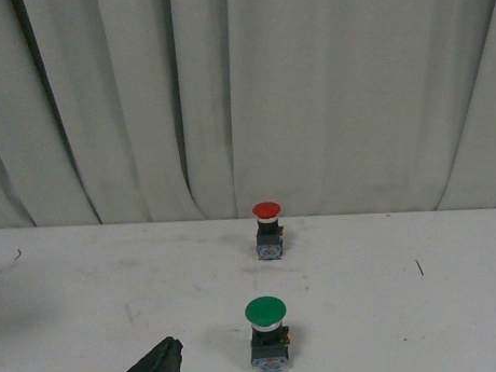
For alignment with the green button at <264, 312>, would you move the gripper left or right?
left
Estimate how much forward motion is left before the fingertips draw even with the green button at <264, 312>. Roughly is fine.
approximately 233 mm
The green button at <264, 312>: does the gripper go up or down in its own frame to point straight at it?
down
